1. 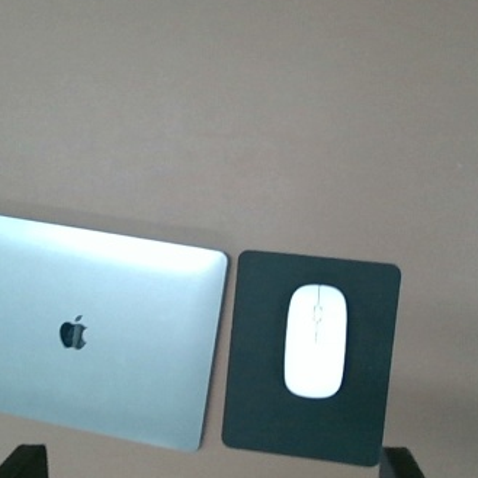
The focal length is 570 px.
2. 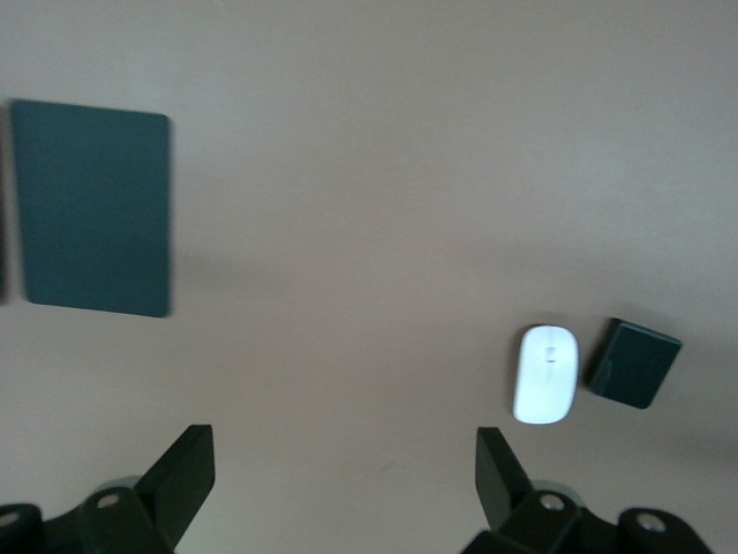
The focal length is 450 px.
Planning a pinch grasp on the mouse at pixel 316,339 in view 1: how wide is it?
5.8 cm.
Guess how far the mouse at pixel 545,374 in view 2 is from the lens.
45.9 cm.
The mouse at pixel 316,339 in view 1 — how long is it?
11.2 cm.
